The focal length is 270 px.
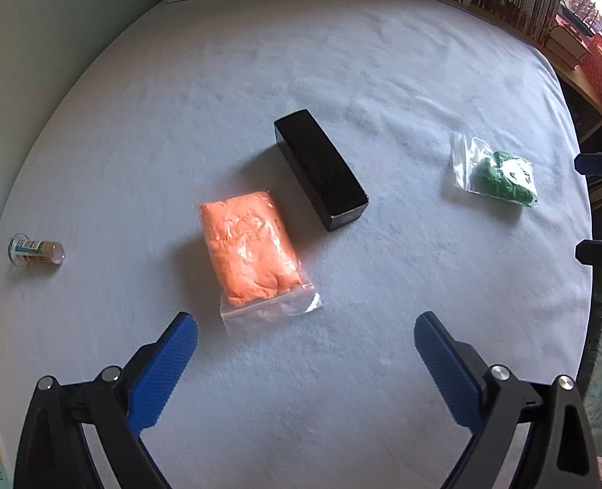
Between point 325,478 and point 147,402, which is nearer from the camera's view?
point 147,402

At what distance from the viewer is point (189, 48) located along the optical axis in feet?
0.739

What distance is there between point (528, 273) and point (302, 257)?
172mm

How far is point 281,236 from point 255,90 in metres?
0.134

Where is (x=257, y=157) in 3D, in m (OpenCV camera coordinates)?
(-0.030, -0.061, 0.182)

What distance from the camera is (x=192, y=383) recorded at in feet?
0.477

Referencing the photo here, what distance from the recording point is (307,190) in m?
0.163

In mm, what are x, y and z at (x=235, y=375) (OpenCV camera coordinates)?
(-39, 78, 146)

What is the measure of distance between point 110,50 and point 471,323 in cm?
53.0

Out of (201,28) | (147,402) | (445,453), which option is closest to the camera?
(147,402)

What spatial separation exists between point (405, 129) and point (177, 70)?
0.226m

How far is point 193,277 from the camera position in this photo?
0.162 meters

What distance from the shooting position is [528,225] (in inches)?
6.36

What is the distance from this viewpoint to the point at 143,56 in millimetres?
230

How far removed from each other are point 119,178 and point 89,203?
0.125 ft

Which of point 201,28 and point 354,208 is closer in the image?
point 354,208

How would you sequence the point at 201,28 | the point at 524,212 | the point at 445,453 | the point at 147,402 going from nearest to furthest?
1. the point at 147,402
2. the point at 445,453
3. the point at 524,212
4. the point at 201,28

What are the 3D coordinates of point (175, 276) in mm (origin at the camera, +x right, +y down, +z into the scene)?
(-81, 21, 163)

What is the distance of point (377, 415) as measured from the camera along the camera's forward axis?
137mm

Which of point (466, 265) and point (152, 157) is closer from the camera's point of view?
point (466, 265)

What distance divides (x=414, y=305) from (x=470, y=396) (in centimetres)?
9.2

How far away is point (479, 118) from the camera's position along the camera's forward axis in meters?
0.188

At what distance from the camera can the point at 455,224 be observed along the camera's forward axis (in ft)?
0.539
